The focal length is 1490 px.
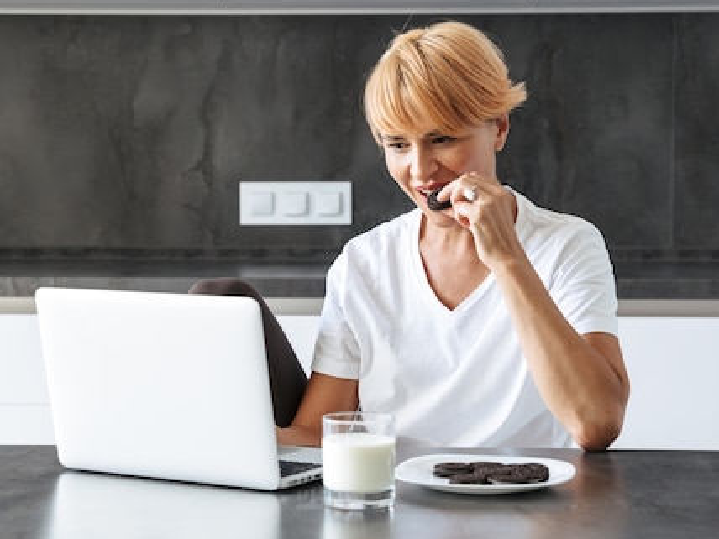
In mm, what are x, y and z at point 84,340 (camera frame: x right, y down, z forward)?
(-306, 79, 1667)

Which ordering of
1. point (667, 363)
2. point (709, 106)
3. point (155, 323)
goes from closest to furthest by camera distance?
point (155, 323) → point (667, 363) → point (709, 106)

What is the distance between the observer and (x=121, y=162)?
3.71 metres

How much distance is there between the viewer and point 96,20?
370 cm

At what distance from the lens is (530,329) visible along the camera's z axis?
1936 mm

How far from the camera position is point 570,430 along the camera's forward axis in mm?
1909

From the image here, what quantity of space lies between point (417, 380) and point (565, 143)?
1619 millimetres

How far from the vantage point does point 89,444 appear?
5.57ft

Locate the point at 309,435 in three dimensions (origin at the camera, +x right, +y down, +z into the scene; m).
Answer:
(-0.07, 0.23, 2.07)

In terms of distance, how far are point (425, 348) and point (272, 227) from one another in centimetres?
158

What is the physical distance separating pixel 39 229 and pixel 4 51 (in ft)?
1.47

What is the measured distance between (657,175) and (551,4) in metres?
0.55

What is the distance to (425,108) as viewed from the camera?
209cm

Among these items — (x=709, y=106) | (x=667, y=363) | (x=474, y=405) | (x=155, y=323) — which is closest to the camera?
(x=155, y=323)

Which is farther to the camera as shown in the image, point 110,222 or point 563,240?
point 110,222

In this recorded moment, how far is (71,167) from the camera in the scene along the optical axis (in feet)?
12.2

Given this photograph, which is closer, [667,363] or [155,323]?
[155,323]

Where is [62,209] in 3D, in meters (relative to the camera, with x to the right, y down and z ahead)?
(-0.74, -0.15, 3.71)

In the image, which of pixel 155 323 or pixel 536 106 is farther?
pixel 536 106

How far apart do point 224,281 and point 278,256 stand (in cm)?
149

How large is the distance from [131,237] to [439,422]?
5.71 feet

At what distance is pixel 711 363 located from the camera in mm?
3001

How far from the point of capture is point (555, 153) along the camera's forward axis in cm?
366
